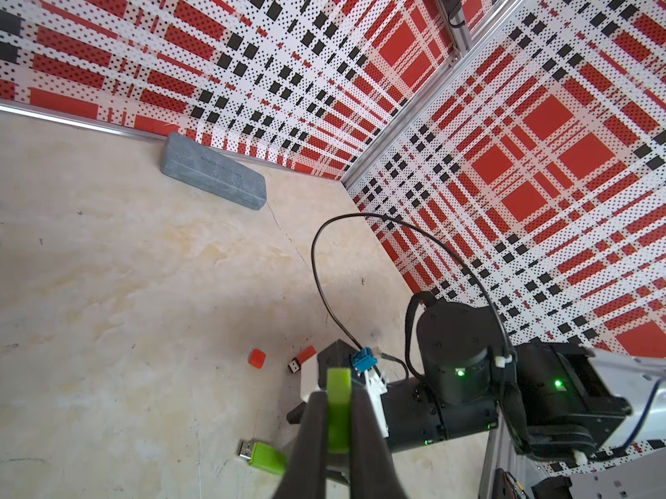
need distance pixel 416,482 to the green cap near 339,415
Around 16.9 inches, point to point.
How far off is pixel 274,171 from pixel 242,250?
I'd say 9.9 inches.
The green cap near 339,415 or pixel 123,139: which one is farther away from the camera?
That's pixel 123,139.
